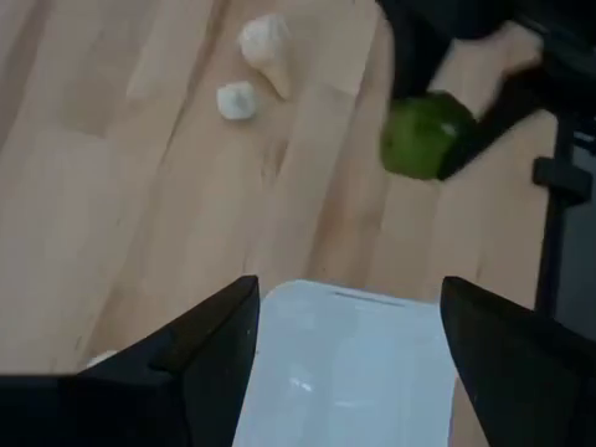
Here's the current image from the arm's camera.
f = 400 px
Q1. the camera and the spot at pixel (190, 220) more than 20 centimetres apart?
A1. yep

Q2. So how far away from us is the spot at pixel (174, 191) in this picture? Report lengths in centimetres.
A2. 31.9 centimetres

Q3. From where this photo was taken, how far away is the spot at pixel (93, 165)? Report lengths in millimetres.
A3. 317 millimetres

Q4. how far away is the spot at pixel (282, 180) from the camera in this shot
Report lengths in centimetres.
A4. 33.0 centimetres

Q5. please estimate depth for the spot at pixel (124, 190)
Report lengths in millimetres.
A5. 315 millimetres

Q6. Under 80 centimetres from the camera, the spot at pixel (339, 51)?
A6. yep

